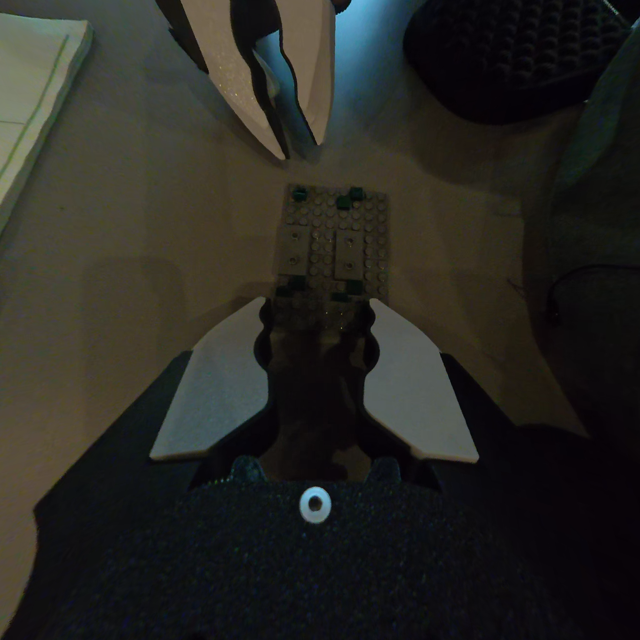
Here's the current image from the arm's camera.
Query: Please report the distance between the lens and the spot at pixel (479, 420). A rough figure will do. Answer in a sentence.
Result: From the viewpoint of this photo, the spot at pixel (479, 420) is 7 centimeters away.
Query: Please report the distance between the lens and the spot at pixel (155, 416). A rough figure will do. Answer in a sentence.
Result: From the viewpoint of this photo, the spot at pixel (155, 416) is 7 centimeters away.
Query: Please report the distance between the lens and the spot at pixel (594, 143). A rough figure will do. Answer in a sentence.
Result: From the viewpoint of this photo, the spot at pixel (594, 143) is 16 centimeters away.
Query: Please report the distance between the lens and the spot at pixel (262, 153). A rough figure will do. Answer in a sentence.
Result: From the viewpoint of this photo, the spot at pixel (262, 153) is 18 centimeters away.
